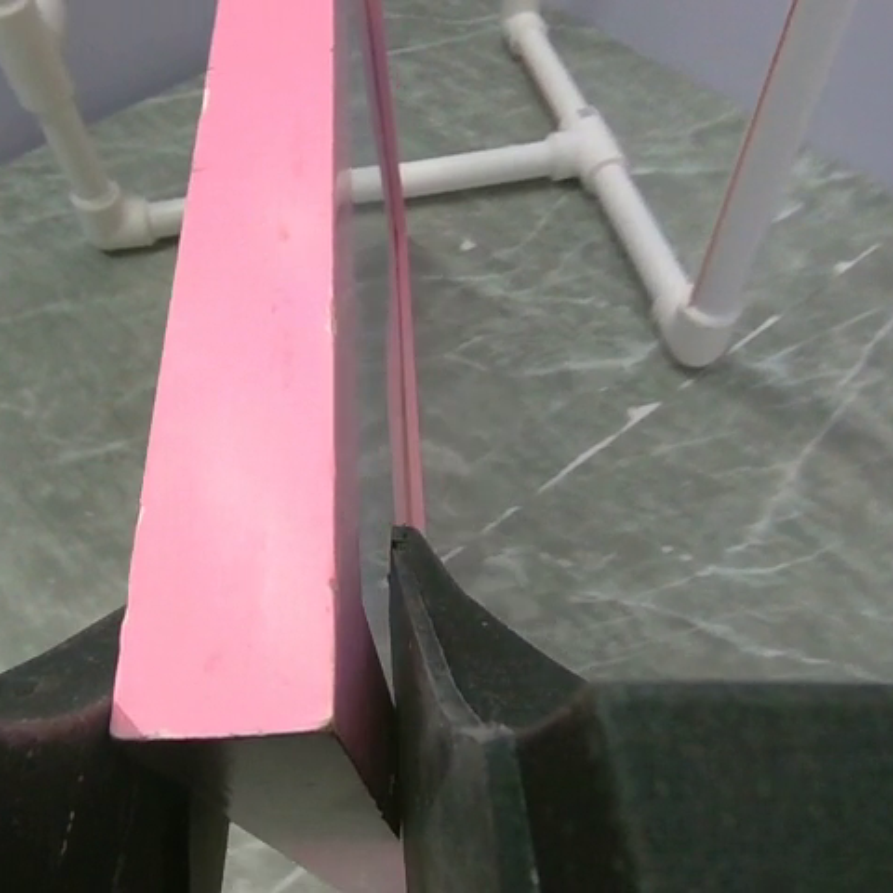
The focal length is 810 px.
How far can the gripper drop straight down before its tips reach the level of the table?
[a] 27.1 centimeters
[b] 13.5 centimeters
[a] 27.1 centimeters
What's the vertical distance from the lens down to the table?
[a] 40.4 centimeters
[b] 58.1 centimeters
[a] 40.4 centimeters
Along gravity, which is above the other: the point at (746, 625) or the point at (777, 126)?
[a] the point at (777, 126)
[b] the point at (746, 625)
[a] the point at (777, 126)
